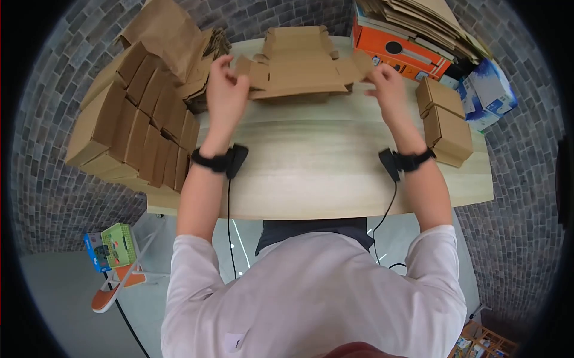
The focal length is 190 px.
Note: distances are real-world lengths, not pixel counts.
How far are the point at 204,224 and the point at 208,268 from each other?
86mm

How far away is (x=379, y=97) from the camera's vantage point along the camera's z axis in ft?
0.884

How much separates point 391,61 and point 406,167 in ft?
1.175

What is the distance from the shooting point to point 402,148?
285 mm

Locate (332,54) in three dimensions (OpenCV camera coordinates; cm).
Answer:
(10.5, -31.1, 35.9)

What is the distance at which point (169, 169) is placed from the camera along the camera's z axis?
0.336m

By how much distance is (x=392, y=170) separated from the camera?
13.17 inches

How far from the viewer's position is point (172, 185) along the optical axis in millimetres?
346

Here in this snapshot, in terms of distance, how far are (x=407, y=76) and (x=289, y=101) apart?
397mm

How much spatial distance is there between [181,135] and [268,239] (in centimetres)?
38.4

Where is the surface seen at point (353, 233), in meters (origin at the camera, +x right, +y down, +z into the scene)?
(0.190, 0.150, 0.508)

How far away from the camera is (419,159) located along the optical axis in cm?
27.2

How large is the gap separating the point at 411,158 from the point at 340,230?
29.4cm

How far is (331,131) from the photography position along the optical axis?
425 mm

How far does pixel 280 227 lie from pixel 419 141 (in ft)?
1.394

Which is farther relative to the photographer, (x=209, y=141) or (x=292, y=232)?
(x=292, y=232)

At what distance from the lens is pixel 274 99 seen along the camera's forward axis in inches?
16.88

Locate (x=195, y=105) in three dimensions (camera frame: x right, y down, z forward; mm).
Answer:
(-254, -206, 419)

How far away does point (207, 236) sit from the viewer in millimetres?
336

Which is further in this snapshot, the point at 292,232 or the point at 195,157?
the point at 292,232
